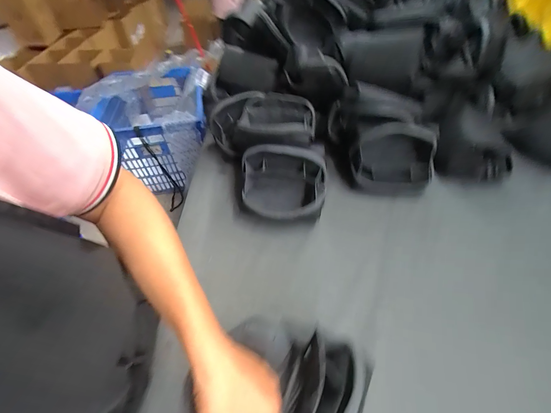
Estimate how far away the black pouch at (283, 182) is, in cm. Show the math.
Endpoints: (242, 181), (326, 181)
Real span ≈ 16.5 cm
Span in the image = 326 - 242 = 84 px
Focal length ≈ 240 px
Distance = focal length * real span / span in the image = 240 * 16.5 / 84 = 47.1 cm
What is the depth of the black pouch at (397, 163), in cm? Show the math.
Endpoints: (347, 158), (433, 158)
Real span ≈ 17.9 cm
Span in the image = 433 - 347 = 86 px
Distance = focal length * real span / span in the image = 240 * 17.9 / 86 = 50.0 cm
